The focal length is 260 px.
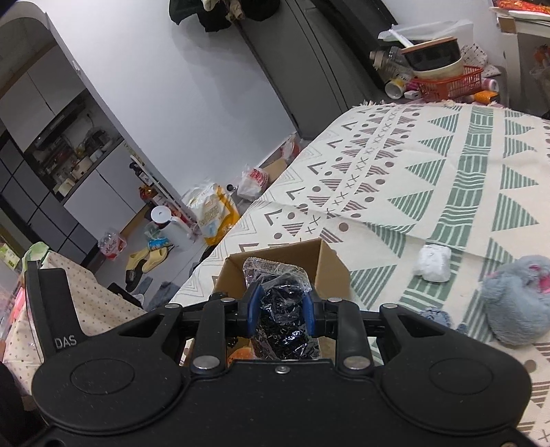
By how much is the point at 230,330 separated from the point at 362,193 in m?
0.408

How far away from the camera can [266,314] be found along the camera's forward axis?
0.413 feet

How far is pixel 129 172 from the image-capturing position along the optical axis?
2.127m

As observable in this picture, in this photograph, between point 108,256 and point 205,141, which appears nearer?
point 205,141

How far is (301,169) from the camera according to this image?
59.6 centimetres

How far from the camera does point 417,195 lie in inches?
14.81

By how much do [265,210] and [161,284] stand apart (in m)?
1.159

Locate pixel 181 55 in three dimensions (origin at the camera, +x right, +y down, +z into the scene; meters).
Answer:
(-0.558, -0.952, 1.113)

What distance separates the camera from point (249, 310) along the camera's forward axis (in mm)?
99

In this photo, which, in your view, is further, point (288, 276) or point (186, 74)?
point (186, 74)

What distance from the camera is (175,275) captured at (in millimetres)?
1389

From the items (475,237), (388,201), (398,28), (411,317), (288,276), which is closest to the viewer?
(411,317)

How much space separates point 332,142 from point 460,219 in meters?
0.381

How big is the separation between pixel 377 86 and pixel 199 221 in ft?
3.407

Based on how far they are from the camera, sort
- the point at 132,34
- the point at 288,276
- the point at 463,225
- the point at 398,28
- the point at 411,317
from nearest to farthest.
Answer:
the point at 411,317, the point at 288,276, the point at 463,225, the point at 398,28, the point at 132,34

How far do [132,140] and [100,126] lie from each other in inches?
64.18

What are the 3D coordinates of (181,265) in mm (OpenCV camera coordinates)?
(-590, 231, 1417)

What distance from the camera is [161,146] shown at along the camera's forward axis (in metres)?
1.218

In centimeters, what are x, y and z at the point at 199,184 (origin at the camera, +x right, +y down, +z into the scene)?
(-44.1, -22.3, 131.1)

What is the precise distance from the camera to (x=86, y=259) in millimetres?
2378

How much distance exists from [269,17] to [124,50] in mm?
786

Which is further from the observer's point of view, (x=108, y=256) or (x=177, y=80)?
(x=108, y=256)

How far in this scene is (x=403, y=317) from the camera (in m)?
0.080
